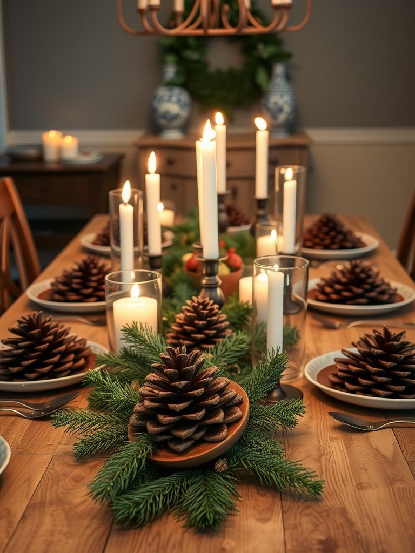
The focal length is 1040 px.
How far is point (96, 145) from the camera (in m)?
4.867
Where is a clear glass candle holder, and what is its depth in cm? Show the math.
Pixel: (280, 309)
Endpoints: (279, 255), (284, 380)
Span in the image = sqrt((284 - 279)**2 + (380 - 255)**2) = 125 px
Real span ~ 20.0 cm
Depth = focal length * real span / span in the image = 1040 * 20.0 / 125 = 166.4 cm
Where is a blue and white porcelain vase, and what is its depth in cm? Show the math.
Pixel: (170, 106)
Endpoints: (169, 63), (172, 137)
Span in the image = sqrt((172 - 169)**2 + (137 - 63)**2) = 74 px
Real span ~ 32.9 cm
Depth = focal length * real span / span in the image = 1040 * 32.9 / 74 = 462.4 cm
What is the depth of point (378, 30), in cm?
462.6
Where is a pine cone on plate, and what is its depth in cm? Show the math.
Pixel: (185, 402)
Endpoints: (140, 398), (239, 404)
Span in the image = sqrt((239 - 140)**2 + (404 - 398)**2) = 99 px
Real span ~ 13.4 cm
Depth = focal length * real span / span in the image = 1040 * 13.4 / 99 = 140.8 cm
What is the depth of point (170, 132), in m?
4.603
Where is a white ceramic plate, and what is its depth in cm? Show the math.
Pixel: (61, 304)
Endpoints: (26, 290), (105, 310)
Span in the image = sqrt((105 - 26)**2 + (310 - 290)**2) = 81 px
Real span ~ 16.4 cm
Depth = focal length * real span / span in the image = 1040 * 16.4 / 81 = 210.6 cm
